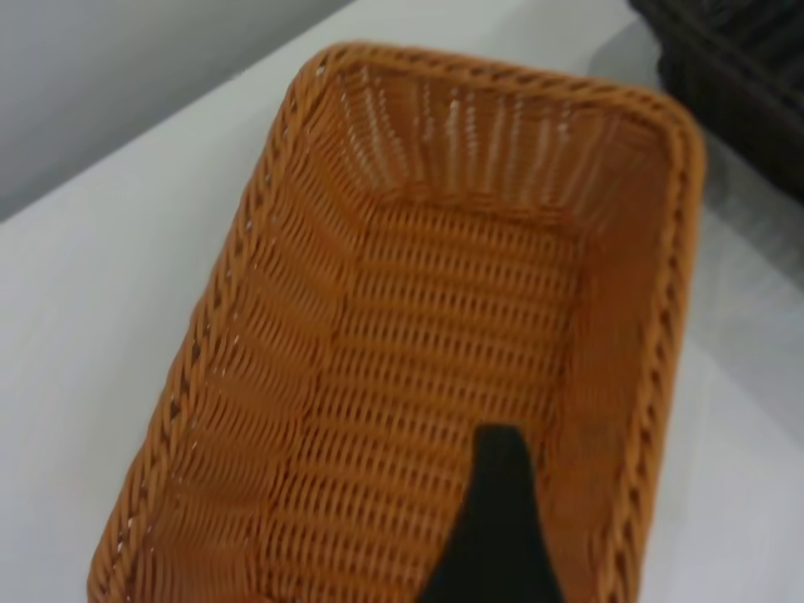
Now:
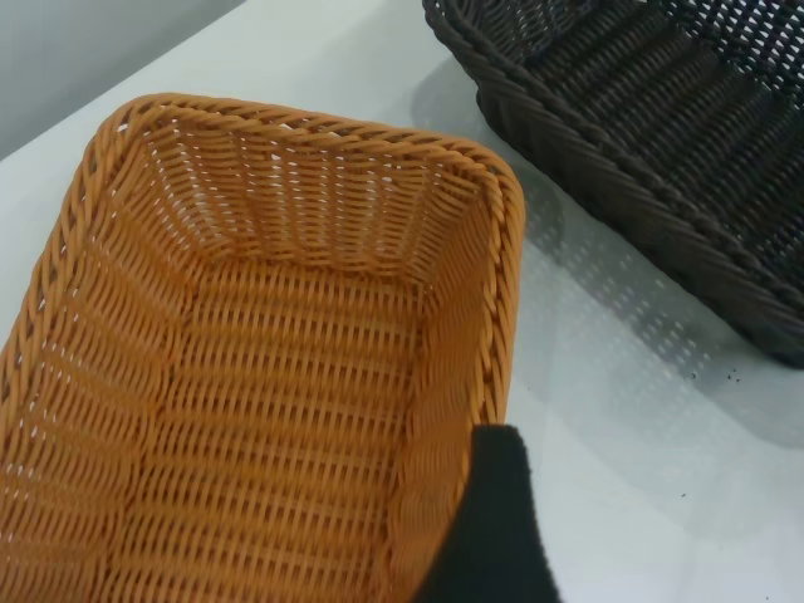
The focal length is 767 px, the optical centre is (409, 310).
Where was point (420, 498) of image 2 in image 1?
[581, 430]
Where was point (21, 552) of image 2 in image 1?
[221, 446]
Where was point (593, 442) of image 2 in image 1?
[751, 396]
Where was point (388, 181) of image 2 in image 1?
[563, 129]
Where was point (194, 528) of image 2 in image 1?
[364, 442]
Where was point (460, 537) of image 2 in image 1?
on the gripper
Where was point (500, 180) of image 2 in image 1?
[681, 129]
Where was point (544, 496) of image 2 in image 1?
[698, 444]
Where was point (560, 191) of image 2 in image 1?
[727, 149]
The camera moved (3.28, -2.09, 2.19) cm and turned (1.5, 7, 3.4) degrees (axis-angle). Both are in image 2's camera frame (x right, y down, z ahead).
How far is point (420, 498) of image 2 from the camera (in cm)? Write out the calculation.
Same point in image 1: (581, 430)
Lens distortion: small
Without the rotation = (581, 430) rotated by (-1.5, -7, -3.4) degrees = (493, 441)
Disparity in x = 493 - 420 = 73 px
Pixels from centre = 493 - 409 = 84 px
Depth = (focal length * move right - pixels from centre * move ahead) / disparity = (767 * 3.28 - 84 * 2.19) / 73 = (2515.76 - 183.96) / 73 = 2331.8 / 73 = 31.9 cm
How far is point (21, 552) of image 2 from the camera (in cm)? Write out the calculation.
Same point in image 1: (221, 446)
Lens distortion: small
Without the rotation = (221, 446) rotated by (-1.5, -7, -3.4) degrees = (126, 487)
Disparity in x = 126 - 21 = 105 px
Pixels from centre = 126 - 409 = -283 px
Depth = (focal length * move right - pixels from centre * move ahead) / disparity = (767 * 3.28 - (-283) * 2.19) / 105 = (2515.76 - (-619.77)) / 105 = 3135.53 / 105 = 29.9 cm
